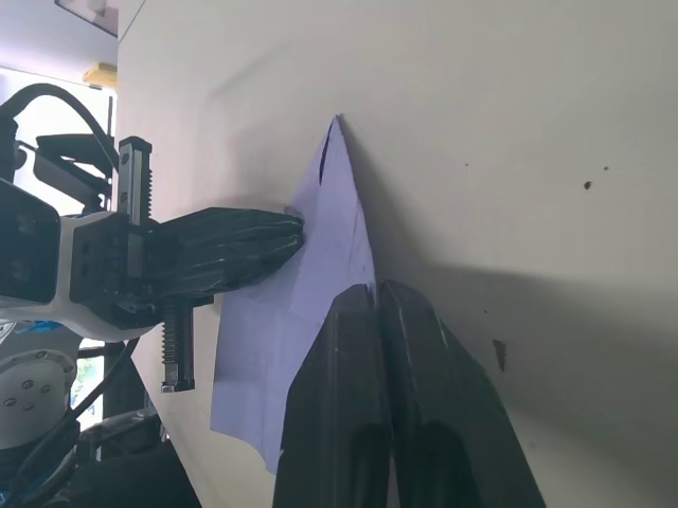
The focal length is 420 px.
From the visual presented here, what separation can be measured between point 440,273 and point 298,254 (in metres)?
0.063

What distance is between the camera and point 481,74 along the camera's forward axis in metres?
0.091

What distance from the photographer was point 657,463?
0.221 ft

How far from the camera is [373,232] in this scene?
0.120m

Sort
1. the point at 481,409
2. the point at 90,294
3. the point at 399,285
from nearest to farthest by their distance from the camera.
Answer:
the point at 481,409 < the point at 399,285 < the point at 90,294

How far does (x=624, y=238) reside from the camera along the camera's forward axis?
71 mm

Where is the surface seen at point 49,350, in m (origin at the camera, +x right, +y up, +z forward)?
(-0.170, -0.059, 0.240)

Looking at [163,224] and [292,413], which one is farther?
[163,224]

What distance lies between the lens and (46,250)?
0.163 meters

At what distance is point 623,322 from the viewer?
0.232ft

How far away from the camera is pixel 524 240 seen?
84mm

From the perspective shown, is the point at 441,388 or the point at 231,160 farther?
the point at 231,160

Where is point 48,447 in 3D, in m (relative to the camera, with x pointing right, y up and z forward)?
(-0.183, -0.123, 0.256)

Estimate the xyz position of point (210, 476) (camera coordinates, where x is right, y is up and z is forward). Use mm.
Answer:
(-75, -132, 240)

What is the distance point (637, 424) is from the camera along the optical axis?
0.069m

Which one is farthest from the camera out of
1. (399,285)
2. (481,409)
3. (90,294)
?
(90,294)

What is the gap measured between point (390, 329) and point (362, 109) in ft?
0.252

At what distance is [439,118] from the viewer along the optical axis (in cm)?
10.1

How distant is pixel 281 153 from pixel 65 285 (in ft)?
0.343

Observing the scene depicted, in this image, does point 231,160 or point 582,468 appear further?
point 231,160

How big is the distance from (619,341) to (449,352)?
0.031 m

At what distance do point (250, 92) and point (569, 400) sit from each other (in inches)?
7.48
